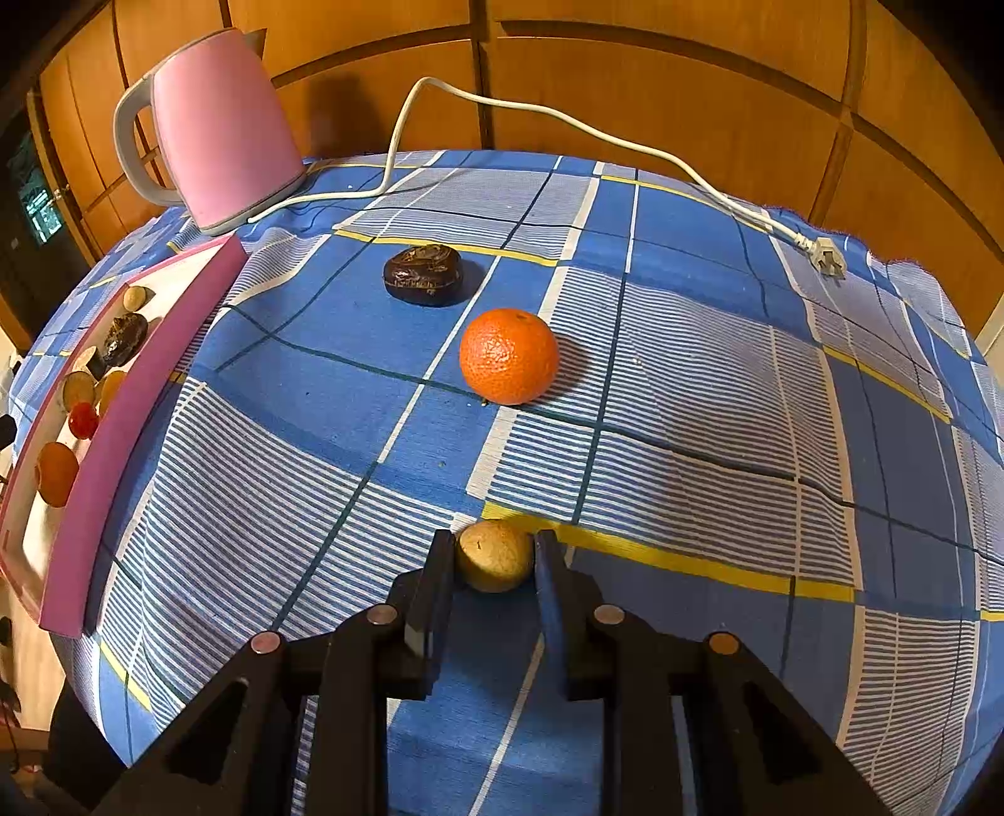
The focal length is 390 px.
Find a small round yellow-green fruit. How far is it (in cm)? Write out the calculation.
Position in the image: (493, 550)
Endpoints: (494, 520), (494, 592)
Apparent span = 592 − 520 = 72 px
True span ≈ 2.3 cm
Distance = focal length × true span ÷ apparent span = 390 × 2.3 ÷ 72 = 12.5 cm
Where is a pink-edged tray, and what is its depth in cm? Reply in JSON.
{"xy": [176, 312], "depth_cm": 17.5}
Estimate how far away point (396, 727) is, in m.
0.093
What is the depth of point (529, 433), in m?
0.153
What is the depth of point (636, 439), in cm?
14.9
